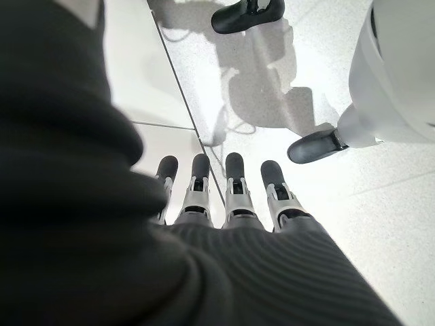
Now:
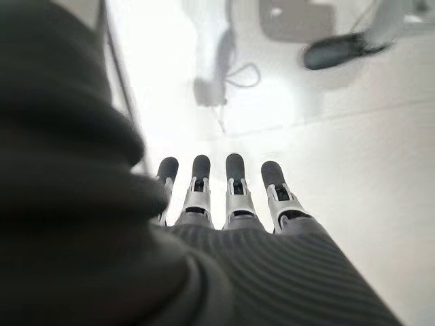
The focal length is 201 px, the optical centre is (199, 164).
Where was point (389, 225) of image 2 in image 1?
out of view
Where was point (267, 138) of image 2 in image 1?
[415, 225]
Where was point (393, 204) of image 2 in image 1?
out of view
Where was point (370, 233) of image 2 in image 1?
out of view
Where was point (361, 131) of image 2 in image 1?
out of view
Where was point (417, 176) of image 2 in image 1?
out of view
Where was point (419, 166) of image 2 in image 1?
out of view
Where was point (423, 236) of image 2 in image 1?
out of view
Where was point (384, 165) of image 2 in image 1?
out of view
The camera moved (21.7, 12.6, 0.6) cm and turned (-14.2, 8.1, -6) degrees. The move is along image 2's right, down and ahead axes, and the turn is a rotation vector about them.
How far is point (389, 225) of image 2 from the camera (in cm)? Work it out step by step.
Match in image 1: out of view, so can't triangulate
Depth by eye: about 50.3 cm
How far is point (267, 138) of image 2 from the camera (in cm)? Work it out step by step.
Match in image 1: (415, 225)
Lens distortion: too large to triangulate
Depth by eye: about 49.4 cm
